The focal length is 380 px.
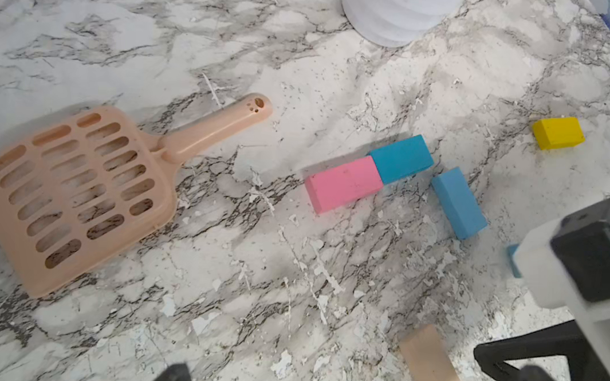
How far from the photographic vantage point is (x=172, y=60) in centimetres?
32.2

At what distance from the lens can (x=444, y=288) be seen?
1.075 ft

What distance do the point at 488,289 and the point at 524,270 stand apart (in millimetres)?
199

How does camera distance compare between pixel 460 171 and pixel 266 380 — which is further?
pixel 460 171

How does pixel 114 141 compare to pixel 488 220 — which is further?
pixel 488 220

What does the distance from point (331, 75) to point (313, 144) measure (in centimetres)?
7.2

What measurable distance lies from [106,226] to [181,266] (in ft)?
0.17

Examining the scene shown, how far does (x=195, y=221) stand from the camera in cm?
29.2

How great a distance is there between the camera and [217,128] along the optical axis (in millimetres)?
307

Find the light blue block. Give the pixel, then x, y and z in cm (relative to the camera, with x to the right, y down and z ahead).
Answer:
[458,203], at (14.1, 1.1, 33.7)

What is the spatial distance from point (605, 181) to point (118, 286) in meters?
0.51

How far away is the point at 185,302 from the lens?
0.28 meters

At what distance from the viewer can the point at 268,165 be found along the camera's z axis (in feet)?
1.04

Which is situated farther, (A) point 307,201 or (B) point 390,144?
(B) point 390,144

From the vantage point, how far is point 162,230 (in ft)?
0.94

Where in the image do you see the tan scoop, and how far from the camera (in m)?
(81, 192), 0.257 m

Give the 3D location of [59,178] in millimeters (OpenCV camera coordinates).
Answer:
(-148, -8, 256)

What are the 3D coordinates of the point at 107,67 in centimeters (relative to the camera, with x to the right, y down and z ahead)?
(-14.7, -8.8, 30.6)

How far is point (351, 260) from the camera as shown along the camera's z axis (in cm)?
31.3
